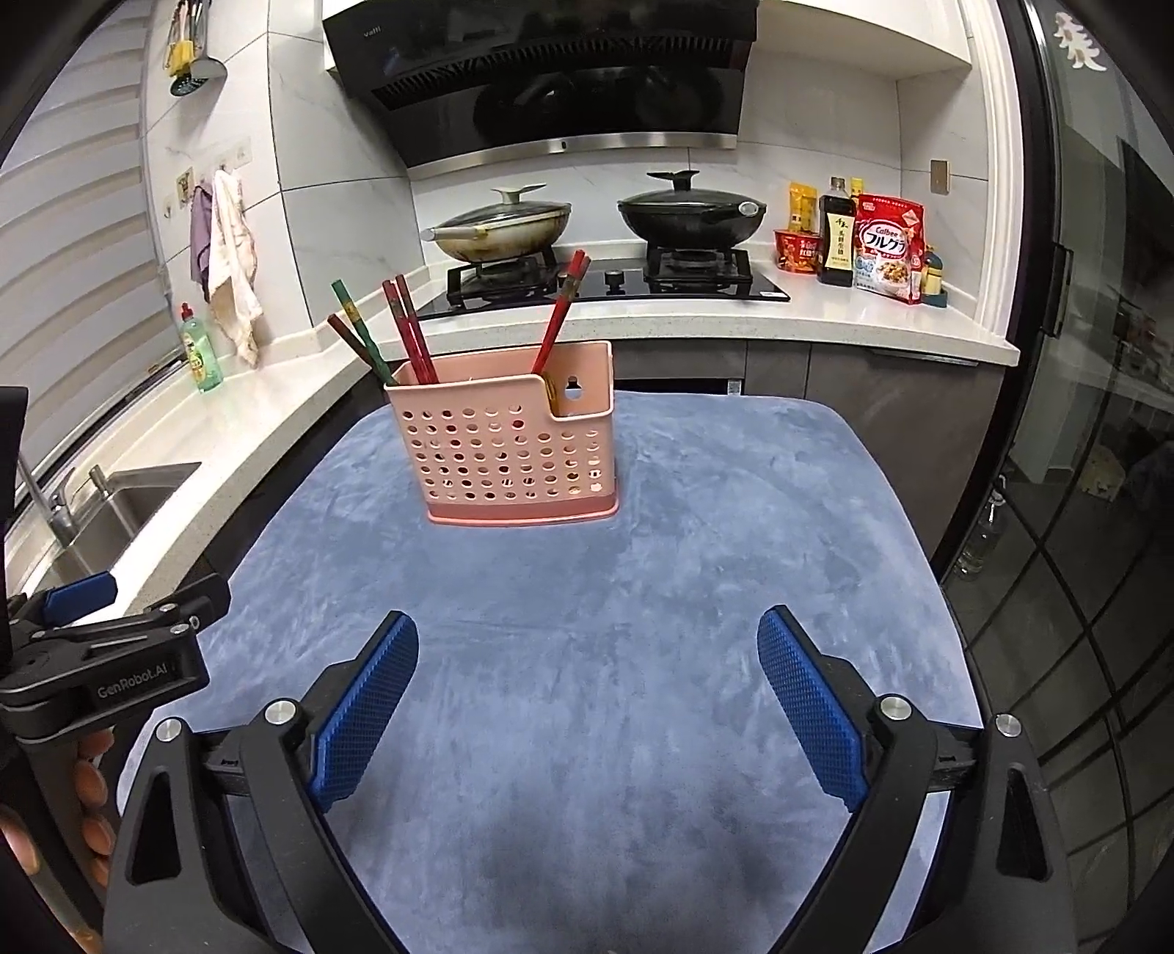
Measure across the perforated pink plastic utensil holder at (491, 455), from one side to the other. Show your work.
Real span ≈ 16.0 cm
Edges: (496, 350), (511, 525)
Span in the image = sqrt((511 - 496)^2 + (525 - 350)^2) = 176 px
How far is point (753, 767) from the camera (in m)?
0.23
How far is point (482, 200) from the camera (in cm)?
107.4
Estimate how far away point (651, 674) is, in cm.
28.9
